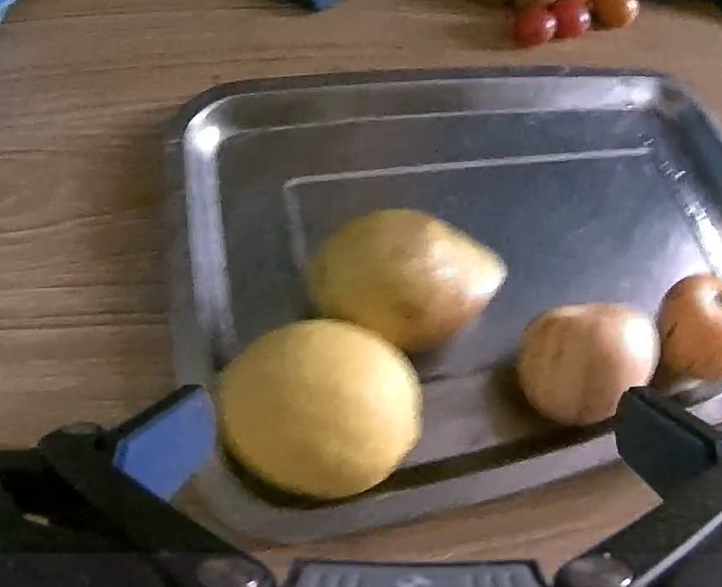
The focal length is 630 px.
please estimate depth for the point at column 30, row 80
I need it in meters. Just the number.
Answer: 0.292
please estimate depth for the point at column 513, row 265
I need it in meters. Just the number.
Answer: 0.271
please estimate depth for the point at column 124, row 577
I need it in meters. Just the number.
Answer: 0.060
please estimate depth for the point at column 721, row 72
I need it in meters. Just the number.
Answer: 0.366
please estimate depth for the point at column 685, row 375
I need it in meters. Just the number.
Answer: 0.231
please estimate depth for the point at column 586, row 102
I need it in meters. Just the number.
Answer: 0.323
